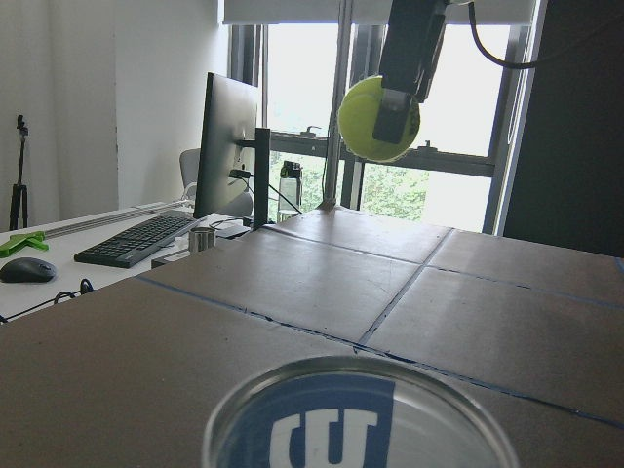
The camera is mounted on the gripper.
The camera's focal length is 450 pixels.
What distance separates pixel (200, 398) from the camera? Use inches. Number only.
18.2
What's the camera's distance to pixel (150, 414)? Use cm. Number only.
43.2
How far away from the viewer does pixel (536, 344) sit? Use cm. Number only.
64.2
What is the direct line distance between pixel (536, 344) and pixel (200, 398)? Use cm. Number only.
46.8
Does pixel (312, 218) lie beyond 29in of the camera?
Yes.
